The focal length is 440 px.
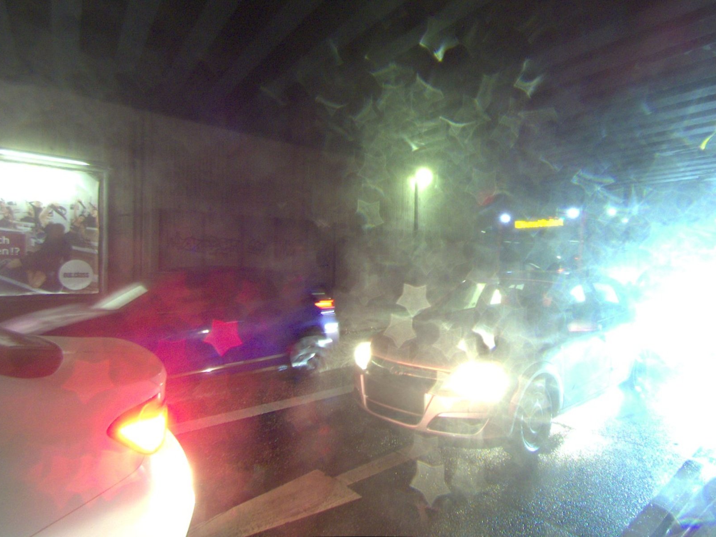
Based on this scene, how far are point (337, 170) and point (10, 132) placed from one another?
26.8ft

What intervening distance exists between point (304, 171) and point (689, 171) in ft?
52.0

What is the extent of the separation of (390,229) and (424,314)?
36.7ft

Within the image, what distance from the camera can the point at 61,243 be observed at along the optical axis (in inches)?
362

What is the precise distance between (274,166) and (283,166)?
0.25 m

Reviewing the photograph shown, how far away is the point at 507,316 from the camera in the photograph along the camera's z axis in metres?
5.36

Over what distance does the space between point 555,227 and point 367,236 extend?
589 cm

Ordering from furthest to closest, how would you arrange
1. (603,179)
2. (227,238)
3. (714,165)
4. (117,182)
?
1. (603,179)
2. (714,165)
3. (227,238)
4. (117,182)

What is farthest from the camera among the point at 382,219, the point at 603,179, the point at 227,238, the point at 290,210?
the point at 603,179

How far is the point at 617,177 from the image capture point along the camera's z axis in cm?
1995

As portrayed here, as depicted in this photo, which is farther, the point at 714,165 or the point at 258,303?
the point at 714,165

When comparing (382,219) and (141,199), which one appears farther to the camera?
(382,219)

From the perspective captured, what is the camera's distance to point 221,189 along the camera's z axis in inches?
456

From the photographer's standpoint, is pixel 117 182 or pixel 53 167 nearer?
pixel 53 167

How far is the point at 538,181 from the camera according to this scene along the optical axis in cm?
2097

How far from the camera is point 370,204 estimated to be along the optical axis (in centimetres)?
1505

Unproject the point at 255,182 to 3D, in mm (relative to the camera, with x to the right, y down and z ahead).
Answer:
(-2796, -2260, 12200)

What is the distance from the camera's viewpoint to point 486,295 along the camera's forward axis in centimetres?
561

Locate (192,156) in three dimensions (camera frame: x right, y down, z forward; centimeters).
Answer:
(-409, -266, 1103)

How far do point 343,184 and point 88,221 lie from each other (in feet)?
23.8

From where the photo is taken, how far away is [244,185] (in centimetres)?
1199

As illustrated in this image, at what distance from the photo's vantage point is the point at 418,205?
16626 millimetres

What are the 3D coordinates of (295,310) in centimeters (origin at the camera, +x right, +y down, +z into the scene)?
(-83, 53, 586)
